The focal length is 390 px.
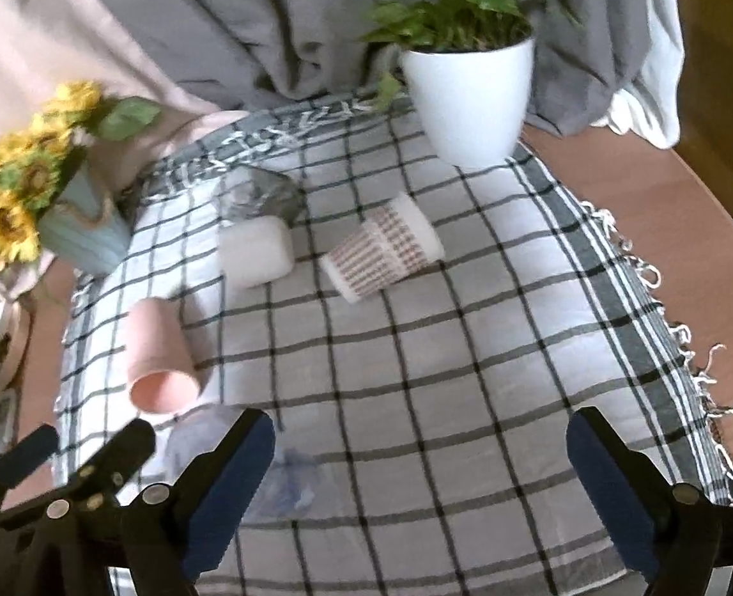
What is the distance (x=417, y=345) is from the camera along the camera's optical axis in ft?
1.119

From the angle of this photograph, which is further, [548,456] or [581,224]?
[581,224]

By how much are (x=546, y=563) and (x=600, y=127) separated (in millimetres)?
523

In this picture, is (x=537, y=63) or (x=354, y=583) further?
(x=537, y=63)

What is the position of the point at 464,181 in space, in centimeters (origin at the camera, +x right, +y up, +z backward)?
(11.1, 13.5, -42.9)

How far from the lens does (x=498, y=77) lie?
32.1 centimetres

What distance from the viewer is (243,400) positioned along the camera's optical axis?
0.357m

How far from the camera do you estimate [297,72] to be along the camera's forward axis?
1.663 ft

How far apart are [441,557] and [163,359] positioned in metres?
0.291

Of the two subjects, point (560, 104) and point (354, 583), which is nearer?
point (354, 583)

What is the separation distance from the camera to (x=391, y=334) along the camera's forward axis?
13.91 inches

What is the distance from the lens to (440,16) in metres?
0.314

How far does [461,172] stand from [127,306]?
0.476 metres

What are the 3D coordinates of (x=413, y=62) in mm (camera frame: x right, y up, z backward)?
(39, 230, -333)

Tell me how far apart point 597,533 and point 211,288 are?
18.05 inches

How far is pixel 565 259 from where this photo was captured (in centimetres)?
34.3

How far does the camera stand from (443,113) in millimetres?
379
